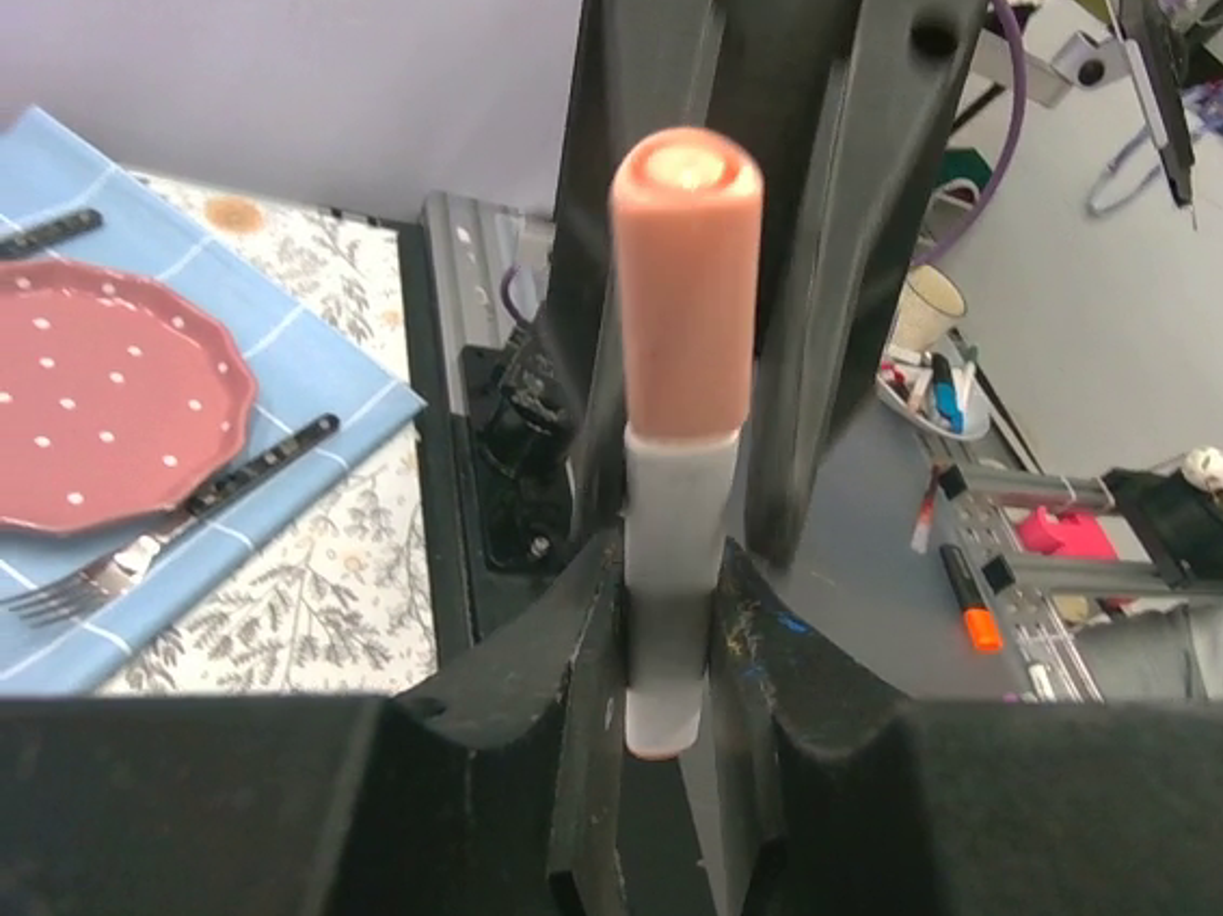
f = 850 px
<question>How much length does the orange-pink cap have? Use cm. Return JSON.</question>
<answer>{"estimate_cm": 3}</answer>
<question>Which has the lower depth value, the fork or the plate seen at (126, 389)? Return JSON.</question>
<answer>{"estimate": "fork"}</answer>
